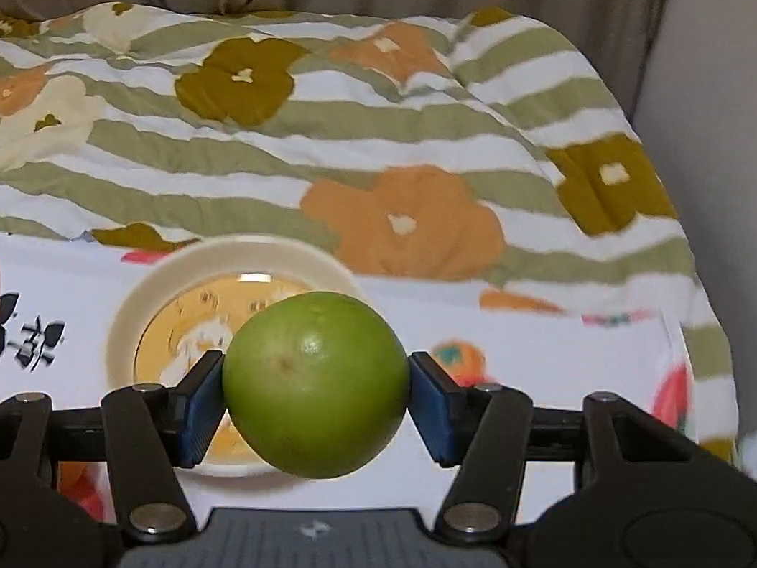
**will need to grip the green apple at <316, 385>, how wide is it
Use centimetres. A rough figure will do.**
around 4 centimetres

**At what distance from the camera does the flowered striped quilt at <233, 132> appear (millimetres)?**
around 920 millimetres

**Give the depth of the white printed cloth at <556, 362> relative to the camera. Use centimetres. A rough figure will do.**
around 38 centimetres

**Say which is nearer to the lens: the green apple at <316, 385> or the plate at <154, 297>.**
the green apple

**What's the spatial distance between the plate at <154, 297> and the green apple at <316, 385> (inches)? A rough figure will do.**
around 13 inches

